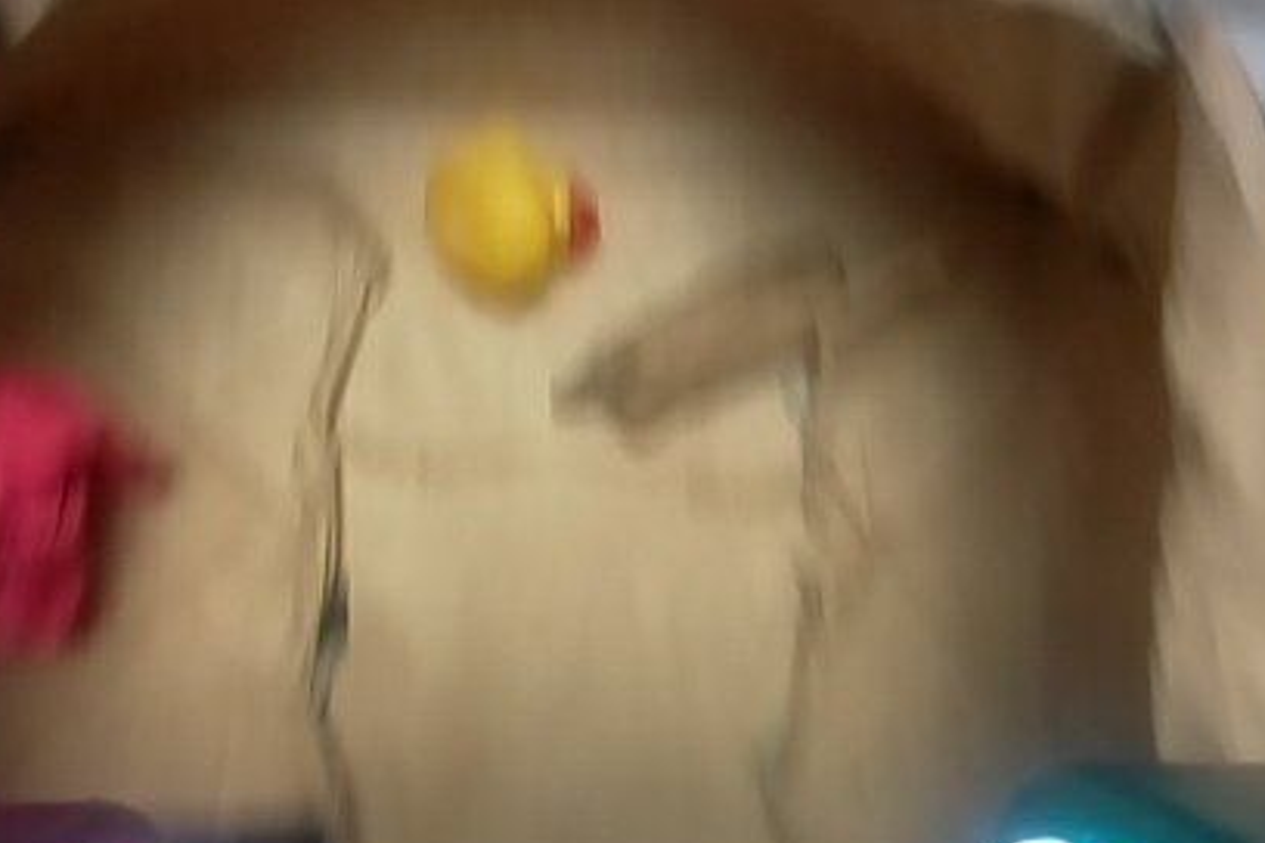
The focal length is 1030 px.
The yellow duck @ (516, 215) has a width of 3.3 cm.
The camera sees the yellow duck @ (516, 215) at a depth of 20.5 cm.
